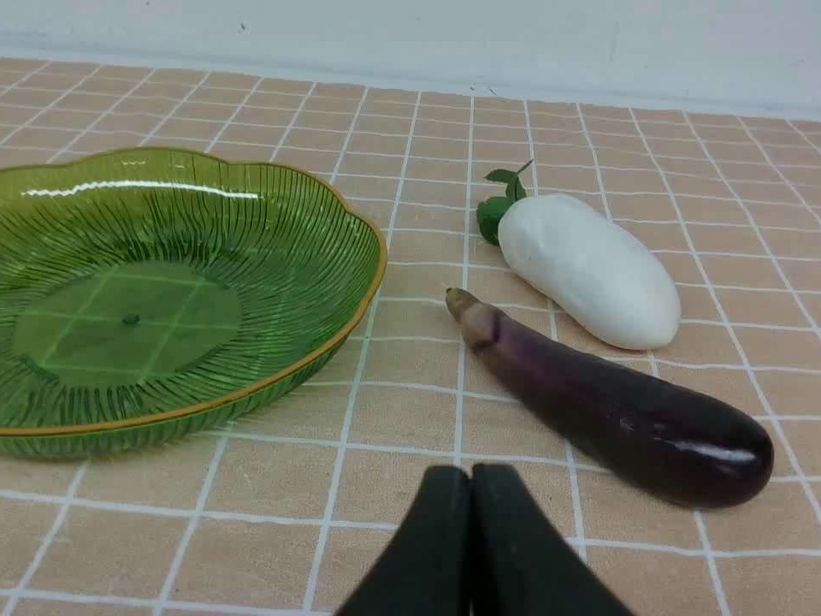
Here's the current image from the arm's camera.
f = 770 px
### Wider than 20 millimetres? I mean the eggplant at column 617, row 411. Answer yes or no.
Yes

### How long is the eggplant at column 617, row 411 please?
138 millimetres

